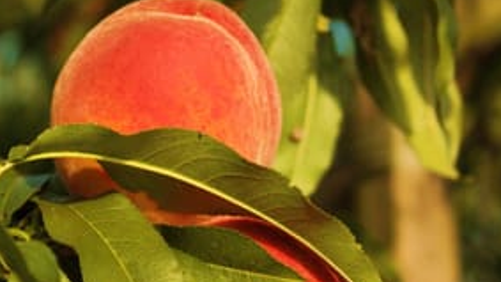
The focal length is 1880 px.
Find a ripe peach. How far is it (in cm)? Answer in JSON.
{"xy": [169, 80], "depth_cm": 62.1}
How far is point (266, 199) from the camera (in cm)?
57.3
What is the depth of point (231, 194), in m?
0.574
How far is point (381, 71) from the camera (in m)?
0.793
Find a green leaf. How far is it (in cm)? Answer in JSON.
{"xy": [216, 192], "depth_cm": 57.4}
